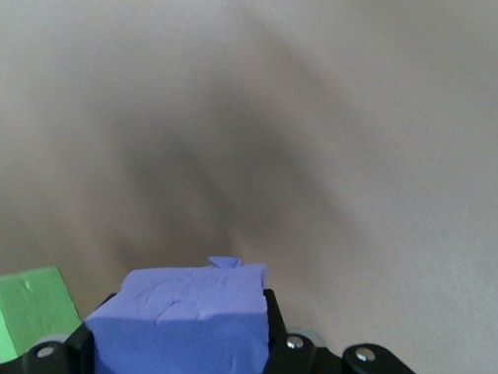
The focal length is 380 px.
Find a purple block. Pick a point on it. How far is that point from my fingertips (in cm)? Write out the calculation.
Where the fingertips would meet: at (190, 306), depth: about 16.4 cm
Purple block: at (180, 336), depth: about 11.4 cm
Ahead = object depth - fingertip depth = 11.4 - 16.4 = -5.0 cm
Right of the fingertips: about 0.0 cm
Down from the fingertips: about -0.9 cm
Straight-line distance = sqrt(ahead^2 + right^2 + down^2) = sqrt((-5.0)^2 + 0.0^2 + (-0.9)^2) = 5.1 cm
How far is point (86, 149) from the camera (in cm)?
30.0
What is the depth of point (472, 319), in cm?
20.0
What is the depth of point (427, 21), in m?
0.23
